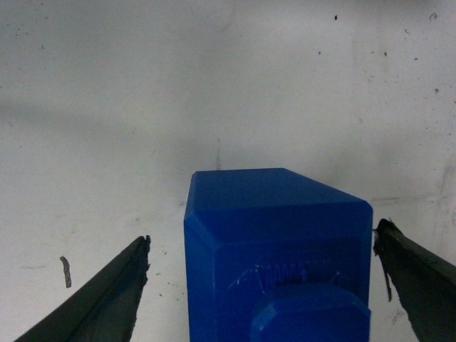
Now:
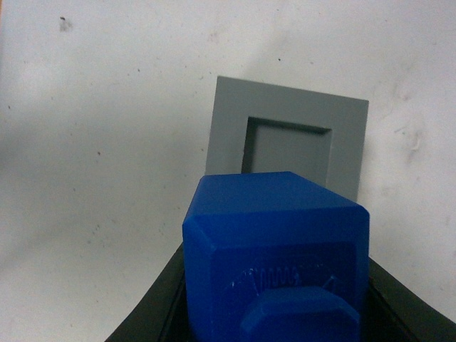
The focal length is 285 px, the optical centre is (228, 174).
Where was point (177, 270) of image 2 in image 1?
on the gripper
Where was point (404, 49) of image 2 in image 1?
out of view
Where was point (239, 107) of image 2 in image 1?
out of view
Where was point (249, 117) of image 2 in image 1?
out of view
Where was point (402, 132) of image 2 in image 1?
out of view
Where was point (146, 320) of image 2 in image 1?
on the gripper
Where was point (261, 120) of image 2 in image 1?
out of view
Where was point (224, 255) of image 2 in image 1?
on the gripper
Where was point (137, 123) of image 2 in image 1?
out of view
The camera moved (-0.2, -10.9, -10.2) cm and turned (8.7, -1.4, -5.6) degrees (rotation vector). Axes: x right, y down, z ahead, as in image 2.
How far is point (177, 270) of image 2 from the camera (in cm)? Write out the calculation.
Match in image 1: it moves with the camera, so can't triangulate
Depth ≈ 7.8 cm
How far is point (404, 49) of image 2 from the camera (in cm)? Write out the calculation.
Match in image 1: out of view, so can't triangulate
Depth ≈ 24.3 cm
